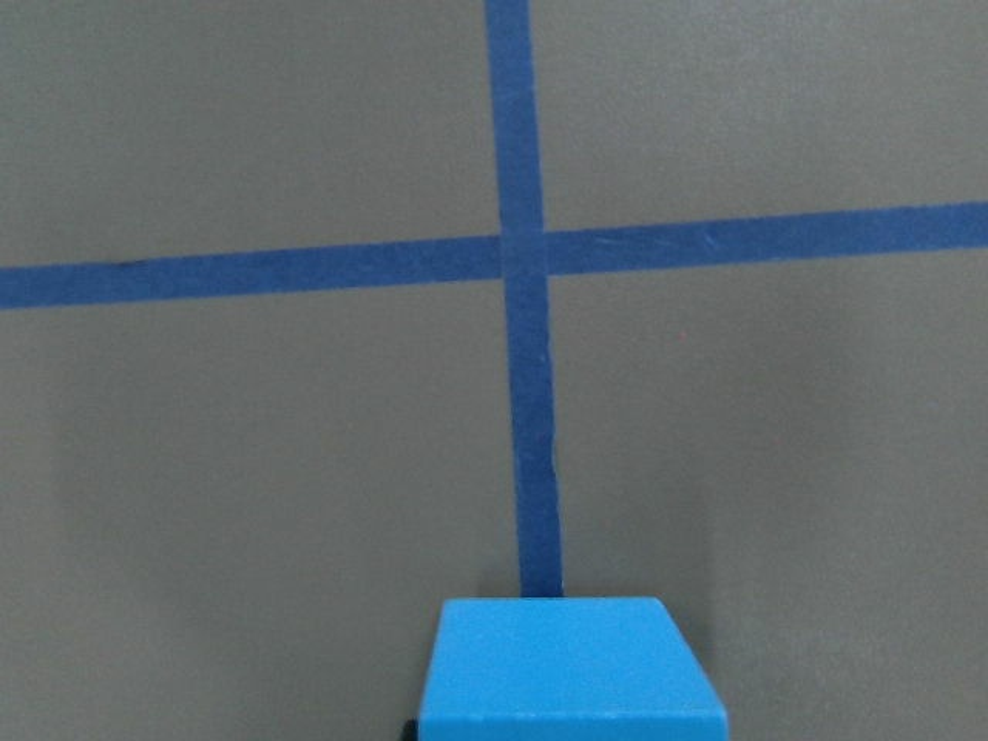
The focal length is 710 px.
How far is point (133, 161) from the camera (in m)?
0.17
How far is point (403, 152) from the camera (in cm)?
16.6
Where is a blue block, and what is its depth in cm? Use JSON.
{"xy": [575, 667], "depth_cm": 12.1}
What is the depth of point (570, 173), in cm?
16.4
